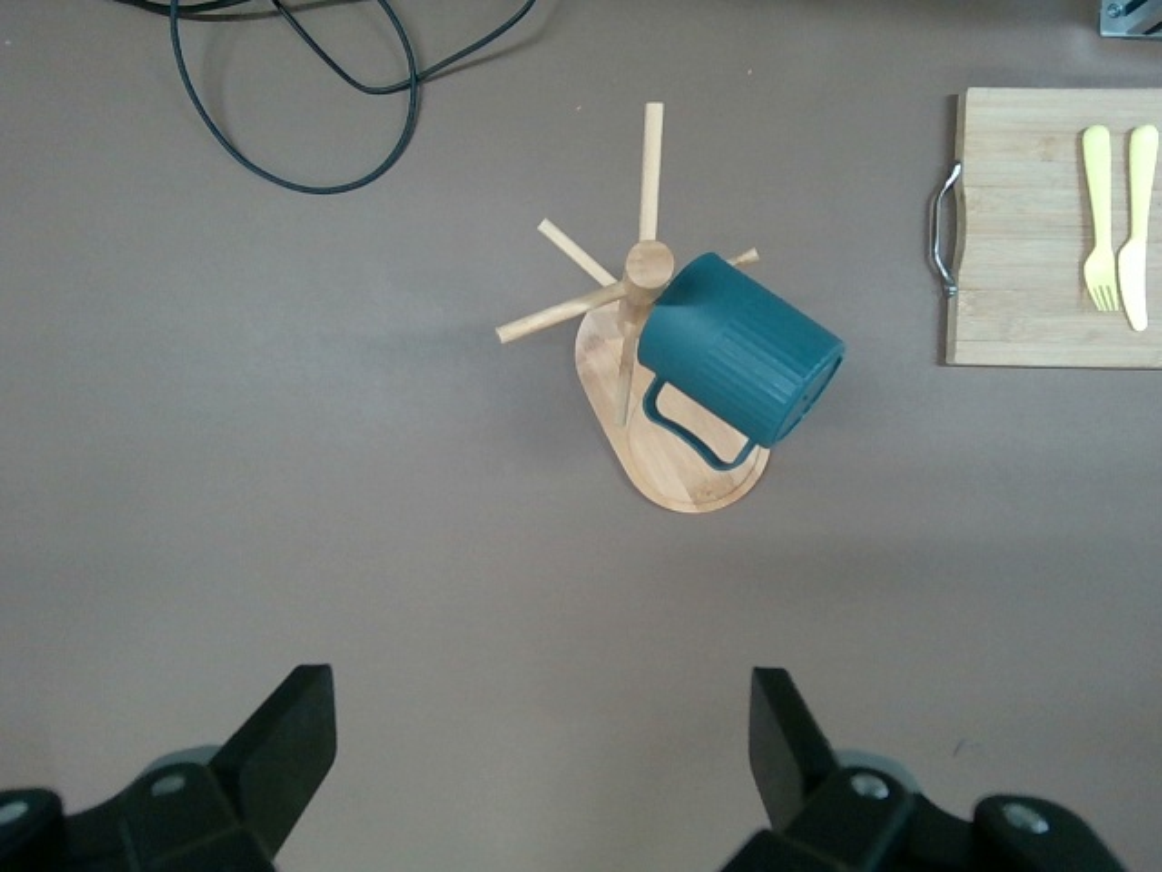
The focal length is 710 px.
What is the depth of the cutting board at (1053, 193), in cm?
60.7
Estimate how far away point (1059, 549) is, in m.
0.643
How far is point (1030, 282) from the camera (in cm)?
61.3
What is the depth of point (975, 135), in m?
0.606
